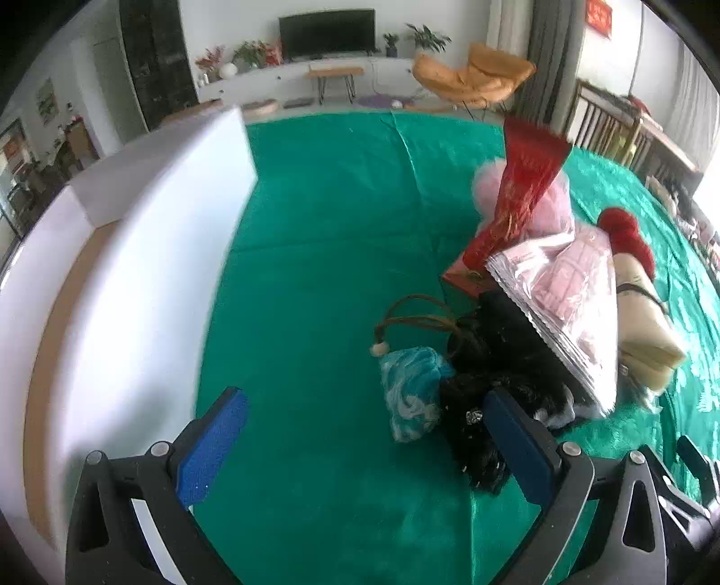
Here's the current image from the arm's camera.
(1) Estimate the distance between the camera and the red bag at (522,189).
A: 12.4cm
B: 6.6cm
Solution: A
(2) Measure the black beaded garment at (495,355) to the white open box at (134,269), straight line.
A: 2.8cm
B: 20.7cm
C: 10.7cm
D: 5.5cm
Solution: B
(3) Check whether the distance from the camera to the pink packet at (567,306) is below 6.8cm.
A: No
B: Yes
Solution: A
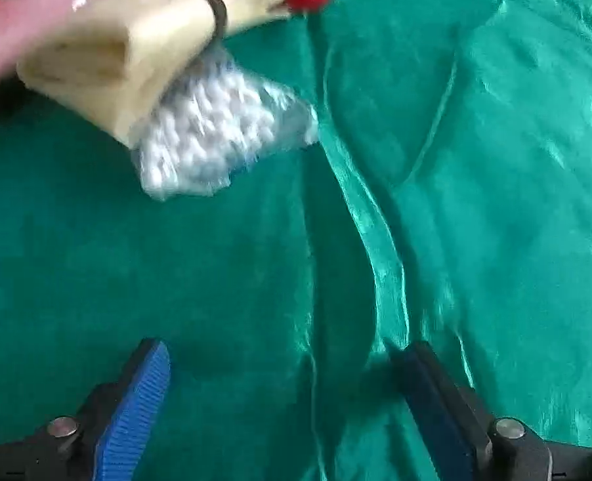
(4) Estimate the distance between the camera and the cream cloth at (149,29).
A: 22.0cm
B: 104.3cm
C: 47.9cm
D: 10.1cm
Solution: D
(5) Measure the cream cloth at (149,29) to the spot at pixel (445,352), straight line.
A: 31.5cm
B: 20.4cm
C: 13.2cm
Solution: C
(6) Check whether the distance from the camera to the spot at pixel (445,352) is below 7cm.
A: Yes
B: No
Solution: B
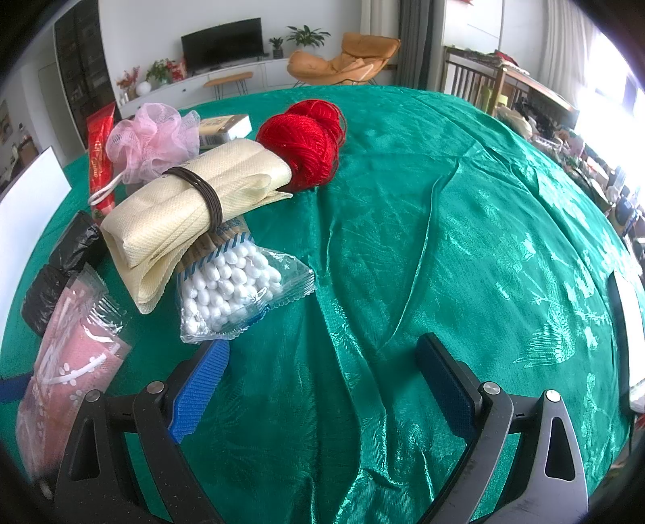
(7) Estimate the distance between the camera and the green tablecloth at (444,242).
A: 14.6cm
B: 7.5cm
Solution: A
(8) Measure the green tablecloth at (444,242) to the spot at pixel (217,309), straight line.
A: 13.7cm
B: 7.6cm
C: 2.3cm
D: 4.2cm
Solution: A
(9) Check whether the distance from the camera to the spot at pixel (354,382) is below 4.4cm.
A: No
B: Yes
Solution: A
